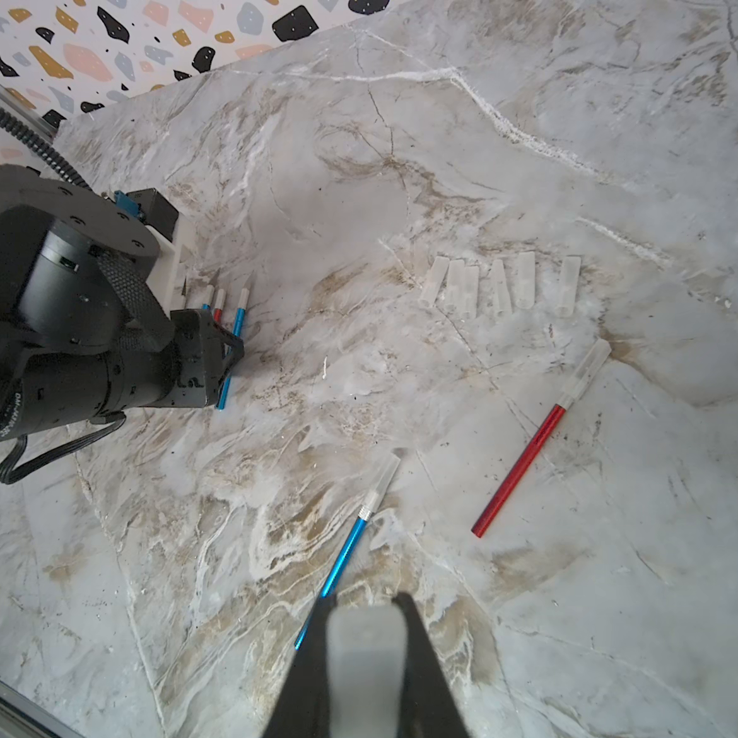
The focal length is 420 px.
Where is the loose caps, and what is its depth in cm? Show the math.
Pixel: (525, 278)
Endpoints: (524, 252), (524, 309)
Size in pixels = 309 − 252 = 57 px
Actual size ≈ 4.1 cm
Distance = focal length × actual size ÷ size in pixels = 420 × 4.1 ÷ 57 = 30.2 cm
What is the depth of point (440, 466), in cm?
29.7
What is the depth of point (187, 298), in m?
0.46
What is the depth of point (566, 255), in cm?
30.6
